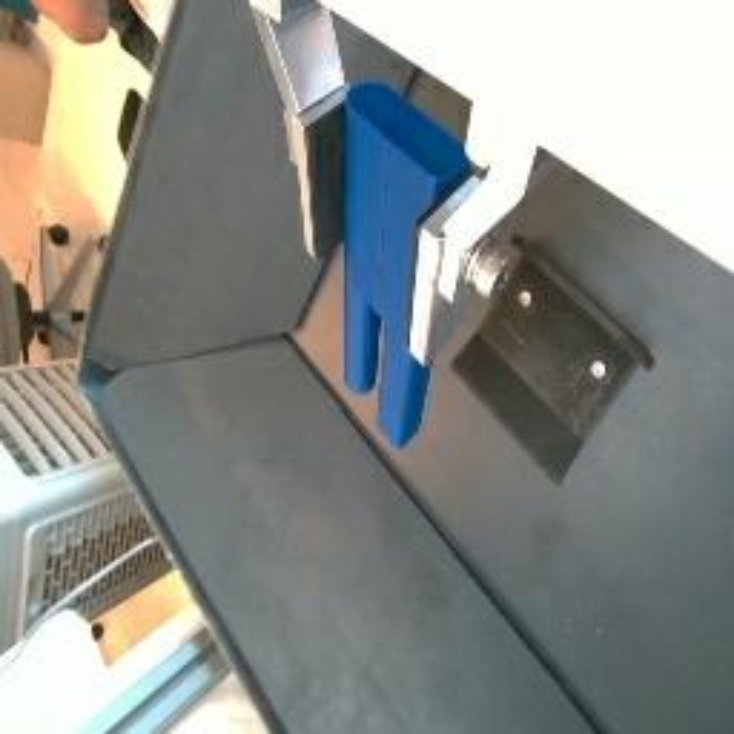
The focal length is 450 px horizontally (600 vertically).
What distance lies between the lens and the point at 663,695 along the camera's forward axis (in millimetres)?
380

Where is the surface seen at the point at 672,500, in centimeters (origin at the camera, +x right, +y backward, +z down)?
(25.9, -36.5, 8.3)

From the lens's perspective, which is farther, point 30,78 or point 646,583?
point 30,78

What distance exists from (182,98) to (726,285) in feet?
1.573

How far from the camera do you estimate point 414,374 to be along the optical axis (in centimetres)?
15.3

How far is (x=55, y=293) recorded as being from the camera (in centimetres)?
186.6

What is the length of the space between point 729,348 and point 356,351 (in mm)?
326

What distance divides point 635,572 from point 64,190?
242.0 centimetres

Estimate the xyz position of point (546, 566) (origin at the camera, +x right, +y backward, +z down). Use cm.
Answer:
(17.7, -41.9, 14.1)

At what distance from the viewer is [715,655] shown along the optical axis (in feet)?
1.180

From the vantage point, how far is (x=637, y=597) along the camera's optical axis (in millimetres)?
383

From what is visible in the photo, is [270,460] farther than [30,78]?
No

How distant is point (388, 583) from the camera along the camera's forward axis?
442mm

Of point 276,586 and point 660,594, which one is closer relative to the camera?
point 660,594

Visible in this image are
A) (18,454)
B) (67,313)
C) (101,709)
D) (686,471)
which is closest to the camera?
(686,471)

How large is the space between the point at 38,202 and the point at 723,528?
2.677m

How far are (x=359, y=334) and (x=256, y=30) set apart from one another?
335 mm

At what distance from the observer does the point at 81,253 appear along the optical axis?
182.9cm

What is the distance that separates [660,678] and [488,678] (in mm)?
143

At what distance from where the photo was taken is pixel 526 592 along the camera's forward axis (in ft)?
1.412

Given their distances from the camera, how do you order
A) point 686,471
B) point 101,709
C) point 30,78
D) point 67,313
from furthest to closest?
point 30,78 → point 67,313 → point 101,709 → point 686,471

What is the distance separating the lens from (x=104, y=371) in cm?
53.1

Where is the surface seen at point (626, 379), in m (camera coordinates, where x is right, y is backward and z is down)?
(0.223, -0.369, 0.008)
